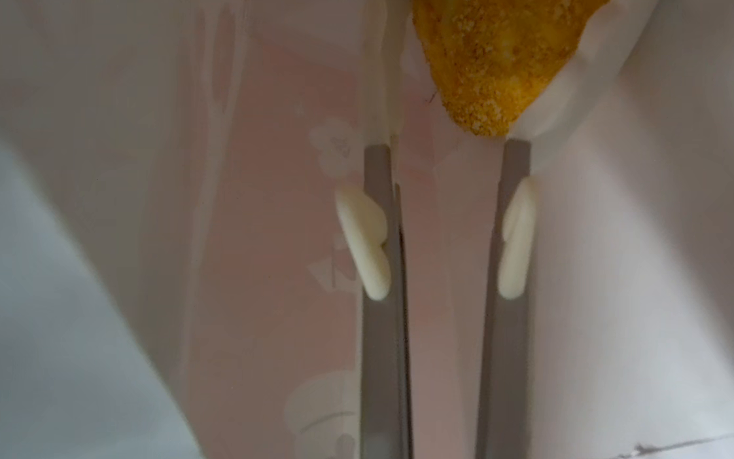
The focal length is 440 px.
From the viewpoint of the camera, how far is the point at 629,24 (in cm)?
12.2

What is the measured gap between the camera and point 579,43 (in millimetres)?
124

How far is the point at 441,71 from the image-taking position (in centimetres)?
15.0

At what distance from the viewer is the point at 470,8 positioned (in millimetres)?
138

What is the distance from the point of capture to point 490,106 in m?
0.144

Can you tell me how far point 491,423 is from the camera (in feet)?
0.242
